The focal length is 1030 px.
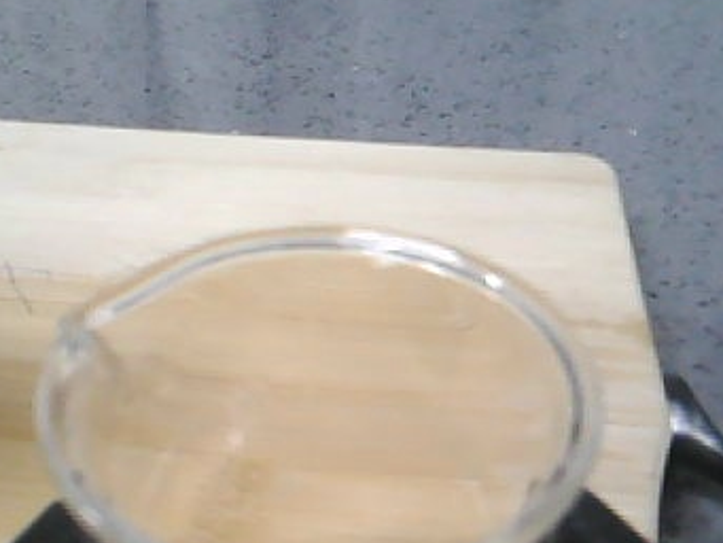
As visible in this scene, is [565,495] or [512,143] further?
[512,143]

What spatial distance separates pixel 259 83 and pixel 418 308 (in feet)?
0.741

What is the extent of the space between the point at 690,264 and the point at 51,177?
0.155 metres

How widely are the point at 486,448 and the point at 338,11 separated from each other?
0.946ft

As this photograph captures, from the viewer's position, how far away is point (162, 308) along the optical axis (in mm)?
121

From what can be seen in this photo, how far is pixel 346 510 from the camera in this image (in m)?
0.140

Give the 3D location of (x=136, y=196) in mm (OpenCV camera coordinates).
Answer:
(-53, -18, 241)

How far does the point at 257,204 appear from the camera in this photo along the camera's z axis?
9.40 inches

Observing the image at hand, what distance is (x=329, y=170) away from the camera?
0.253 meters

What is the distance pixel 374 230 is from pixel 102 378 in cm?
11.8

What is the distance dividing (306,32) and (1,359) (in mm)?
224

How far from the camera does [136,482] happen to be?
12.3cm

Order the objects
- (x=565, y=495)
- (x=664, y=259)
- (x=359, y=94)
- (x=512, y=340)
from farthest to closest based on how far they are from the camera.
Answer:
(x=359, y=94) > (x=664, y=259) > (x=512, y=340) > (x=565, y=495)

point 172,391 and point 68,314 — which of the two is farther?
point 68,314

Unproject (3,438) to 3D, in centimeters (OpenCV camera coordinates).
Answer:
(-6.0, 2.8, 17.1)

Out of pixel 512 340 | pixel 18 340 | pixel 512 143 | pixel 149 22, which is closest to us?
pixel 512 340

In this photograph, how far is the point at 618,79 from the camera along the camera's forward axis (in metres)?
0.350

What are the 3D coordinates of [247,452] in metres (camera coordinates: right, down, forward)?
(-0.015, 0.024, 0.135)

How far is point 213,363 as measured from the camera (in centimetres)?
12.7

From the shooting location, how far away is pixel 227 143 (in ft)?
0.865

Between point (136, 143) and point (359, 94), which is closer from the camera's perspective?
point (136, 143)

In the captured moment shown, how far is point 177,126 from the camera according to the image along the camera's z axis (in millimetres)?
313

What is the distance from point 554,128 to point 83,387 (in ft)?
0.747
